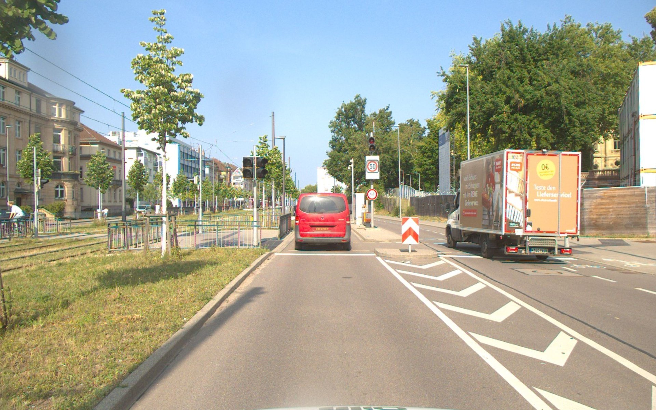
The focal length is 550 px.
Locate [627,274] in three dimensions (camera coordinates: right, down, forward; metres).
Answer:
(6.98, 1.64, 13.12)

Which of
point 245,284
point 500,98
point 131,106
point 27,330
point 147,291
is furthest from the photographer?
point 500,98

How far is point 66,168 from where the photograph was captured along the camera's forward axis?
79185mm

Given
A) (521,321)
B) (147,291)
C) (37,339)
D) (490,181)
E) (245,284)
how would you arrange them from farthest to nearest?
(490,181), (245,284), (147,291), (521,321), (37,339)

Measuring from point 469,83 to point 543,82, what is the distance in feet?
22.5

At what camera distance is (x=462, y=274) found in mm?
12309

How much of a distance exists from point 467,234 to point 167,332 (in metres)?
14.7

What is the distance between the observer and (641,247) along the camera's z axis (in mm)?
19271

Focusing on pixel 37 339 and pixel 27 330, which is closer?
pixel 37 339

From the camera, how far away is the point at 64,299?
26.0 feet

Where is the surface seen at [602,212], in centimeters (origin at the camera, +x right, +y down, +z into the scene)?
(1216, 47, 2489)

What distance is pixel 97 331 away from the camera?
20.4 ft

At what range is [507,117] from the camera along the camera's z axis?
45.8 m

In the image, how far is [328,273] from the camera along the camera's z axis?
40.5ft

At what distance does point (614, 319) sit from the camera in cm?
751

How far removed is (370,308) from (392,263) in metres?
6.47

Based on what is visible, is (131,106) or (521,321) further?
(131,106)

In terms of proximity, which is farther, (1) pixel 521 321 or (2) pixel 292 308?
(2) pixel 292 308

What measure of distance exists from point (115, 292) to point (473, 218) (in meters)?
12.1

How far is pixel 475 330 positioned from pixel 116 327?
14.0 feet

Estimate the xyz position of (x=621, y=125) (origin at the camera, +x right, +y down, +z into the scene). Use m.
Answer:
(22.75, -5.72, 43.59)

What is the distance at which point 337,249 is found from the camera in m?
18.5

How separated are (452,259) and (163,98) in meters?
8.93
